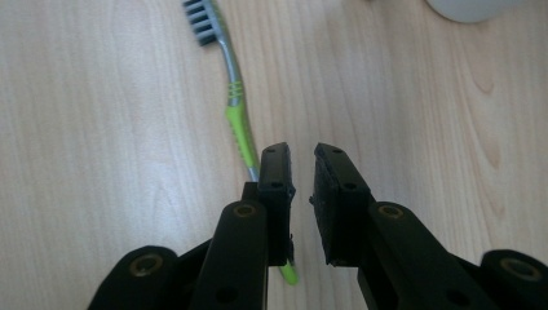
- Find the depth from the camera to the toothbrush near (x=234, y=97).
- 16.3 centimetres
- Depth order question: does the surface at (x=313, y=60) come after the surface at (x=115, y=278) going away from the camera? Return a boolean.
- true
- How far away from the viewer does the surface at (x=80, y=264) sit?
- 16.9 centimetres
